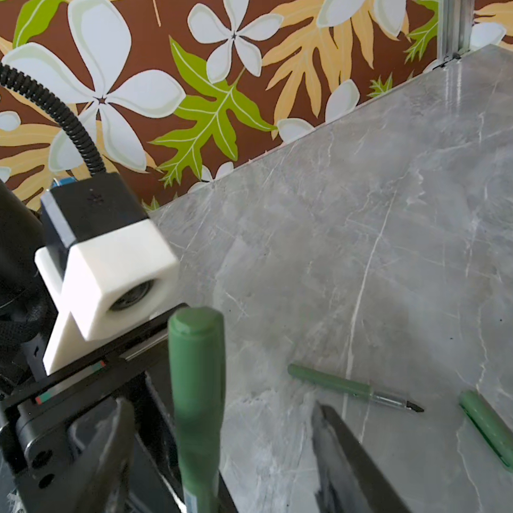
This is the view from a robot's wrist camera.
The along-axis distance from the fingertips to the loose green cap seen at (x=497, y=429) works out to 11.6 cm.
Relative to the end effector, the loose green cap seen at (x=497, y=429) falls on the right.
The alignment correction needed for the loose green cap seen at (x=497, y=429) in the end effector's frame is 21.7 cm right and 17.0 cm down.
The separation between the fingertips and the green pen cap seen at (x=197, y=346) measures 3.2 cm.
